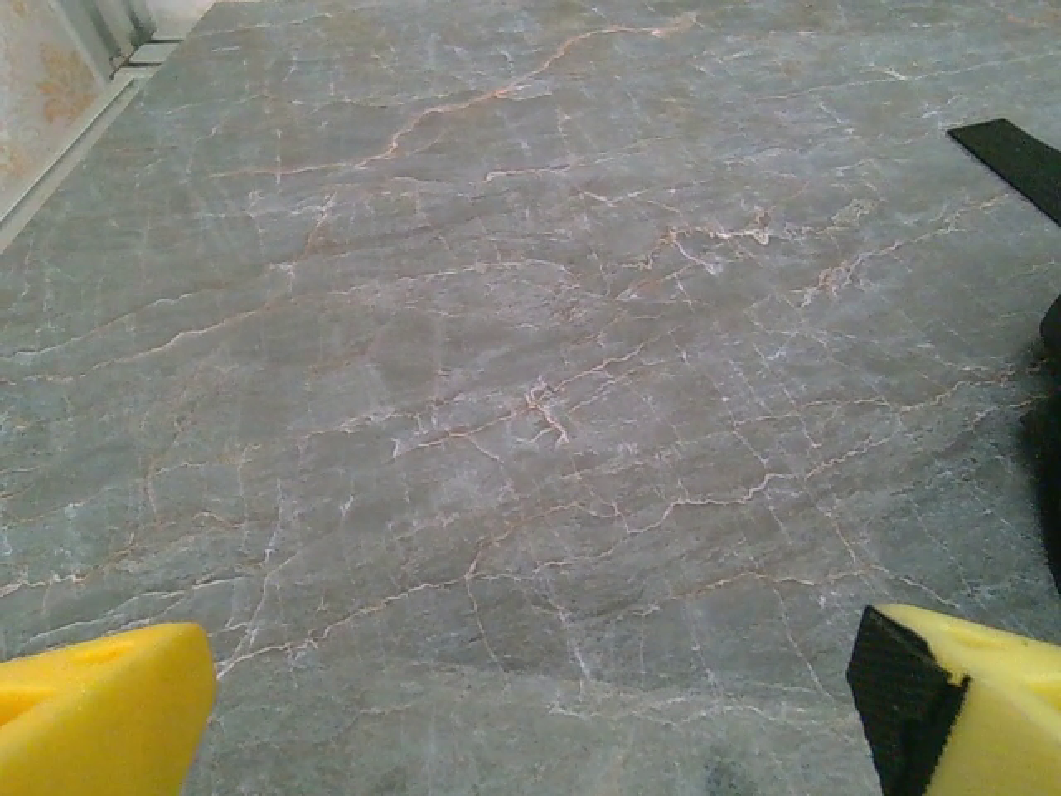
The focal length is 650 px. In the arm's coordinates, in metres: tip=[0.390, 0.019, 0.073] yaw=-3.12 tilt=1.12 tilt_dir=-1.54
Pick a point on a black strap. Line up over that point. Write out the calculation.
Black strap: pixel (1015, 165)
Where the gripper would land: (541, 734)
Gap right in the image ~ 0.187 m
Gap up in the image ~ 0.198 m
Image right, in the arm's axes = (cos(yaw), sin(yaw)) = (cos(-3.12), sin(-3.12)) = (-1.000, -0.022)
Image up, in the arm's axes = (-sin(yaw), cos(yaw)) = (0.022, -1.000)
Move = gap right * image right + gap up * image up = 0.187 * (-1.000, -0.022) + 0.198 * (0.022, -1.000) = (-0.183, -0.202) m
Target = tip + move = (0.390, 0.019) + (-0.183, -0.202) = (0.207, -0.183) m
Length of the move = sqrt((-0.183)**2 + (-0.202)**2) = 0.273 m
Lined up already (within 0.02 m)? 0.273 >= 0.02, so no
